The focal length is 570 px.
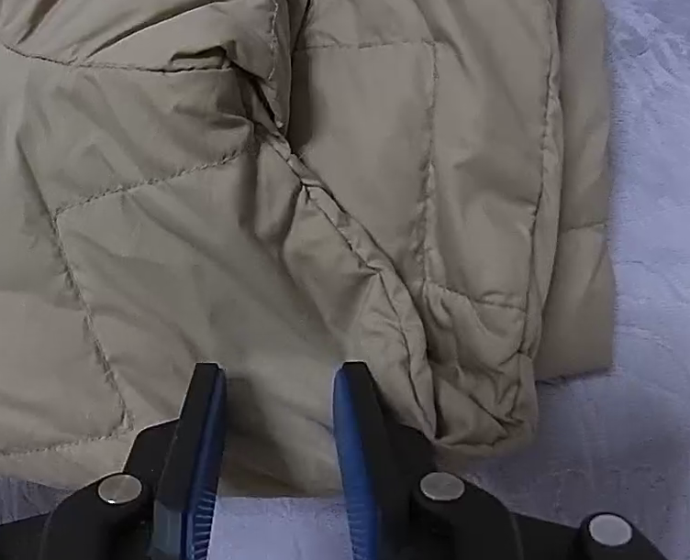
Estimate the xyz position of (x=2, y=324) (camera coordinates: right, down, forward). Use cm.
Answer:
(-8.4, 1.2, 12.1)

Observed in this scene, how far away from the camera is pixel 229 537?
0.663 ft

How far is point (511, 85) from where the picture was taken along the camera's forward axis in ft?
0.39

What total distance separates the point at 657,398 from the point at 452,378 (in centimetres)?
9.5

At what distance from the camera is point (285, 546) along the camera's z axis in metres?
0.20

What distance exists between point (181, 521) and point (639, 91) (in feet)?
0.65

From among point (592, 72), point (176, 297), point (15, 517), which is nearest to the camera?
point (176, 297)

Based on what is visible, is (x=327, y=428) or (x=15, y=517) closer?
(x=327, y=428)

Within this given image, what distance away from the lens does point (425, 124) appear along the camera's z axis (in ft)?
0.40

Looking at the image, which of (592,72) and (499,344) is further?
(592,72)

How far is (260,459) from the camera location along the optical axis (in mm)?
122

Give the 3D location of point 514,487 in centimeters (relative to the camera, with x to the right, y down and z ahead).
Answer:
(5.9, 7.1, 17.8)

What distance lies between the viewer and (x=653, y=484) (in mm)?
165

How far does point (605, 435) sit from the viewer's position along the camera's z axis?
0.567 ft

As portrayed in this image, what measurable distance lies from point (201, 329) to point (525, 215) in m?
0.08

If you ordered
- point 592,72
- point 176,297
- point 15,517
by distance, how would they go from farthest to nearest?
point 15,517
point 592,72
point 176,297

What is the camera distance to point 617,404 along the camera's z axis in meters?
0.17

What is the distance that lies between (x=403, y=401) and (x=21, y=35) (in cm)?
13.4

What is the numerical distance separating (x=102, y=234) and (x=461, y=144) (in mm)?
82

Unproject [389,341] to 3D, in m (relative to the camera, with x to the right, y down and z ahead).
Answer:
(0.009, 0.013, 0.118)

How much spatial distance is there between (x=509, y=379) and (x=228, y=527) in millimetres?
134

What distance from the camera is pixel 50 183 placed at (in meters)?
0.12

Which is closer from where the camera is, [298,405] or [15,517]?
[298,405]
